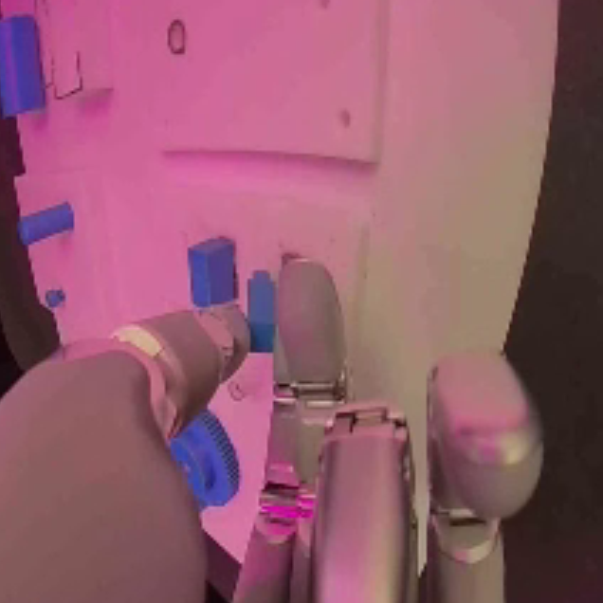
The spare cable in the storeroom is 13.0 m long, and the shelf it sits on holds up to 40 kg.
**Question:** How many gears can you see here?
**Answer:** There is one gear in view.

**Question:** Estimate, in the real 3D scene, the distance from the spot seen at x=15, y=58 to the point at x=211, y=24.
**Answer:** 17.5 cm.

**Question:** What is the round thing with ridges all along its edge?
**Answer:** A blue gear

**Question:** Identify whichever of the point at x=146, y=228 and the point at x=211, y=24 lies farther from the camera.
**Answer:** The point at x=146, y=228.

**Question:** How far away from the viewer does the point at x=66, y=32 sit?
**Answer:** 17.7 cm.

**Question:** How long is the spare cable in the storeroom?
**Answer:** 13.0 m

**Question:** From the camera's point of view, which is nearer: the spot seen at x=15, y=58 or the point at x=75, y=66?
**Answer:** The point at x=75, y=66.

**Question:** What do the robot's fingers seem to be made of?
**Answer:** Metal, or metal-look plastic

